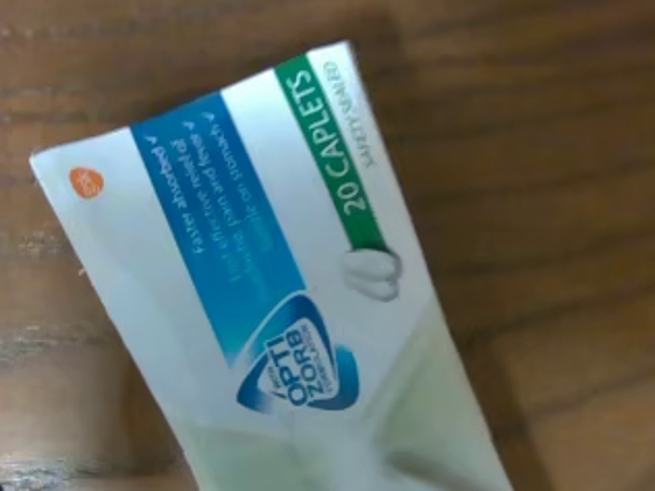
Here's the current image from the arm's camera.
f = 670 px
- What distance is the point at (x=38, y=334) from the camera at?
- Around 124 millimeters.
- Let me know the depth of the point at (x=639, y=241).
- Around 135 millimeters.
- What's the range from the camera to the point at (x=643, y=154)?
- Around 136 millimeters.
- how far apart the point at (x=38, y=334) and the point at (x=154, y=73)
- Around 53 millimeters.
